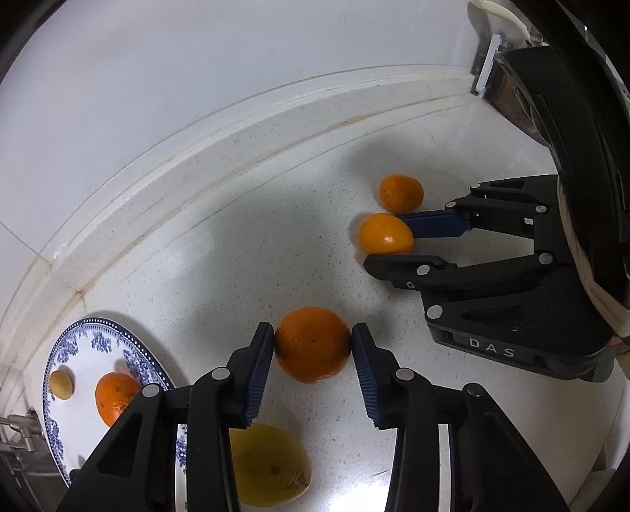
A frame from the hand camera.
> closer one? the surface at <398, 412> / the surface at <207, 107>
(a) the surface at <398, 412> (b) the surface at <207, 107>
a
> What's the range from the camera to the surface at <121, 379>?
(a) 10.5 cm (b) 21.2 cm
a
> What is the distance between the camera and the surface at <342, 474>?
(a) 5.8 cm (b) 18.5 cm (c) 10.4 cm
c
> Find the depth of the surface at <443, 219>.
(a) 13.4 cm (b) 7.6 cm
a
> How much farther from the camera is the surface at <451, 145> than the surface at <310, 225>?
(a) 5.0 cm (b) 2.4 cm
a
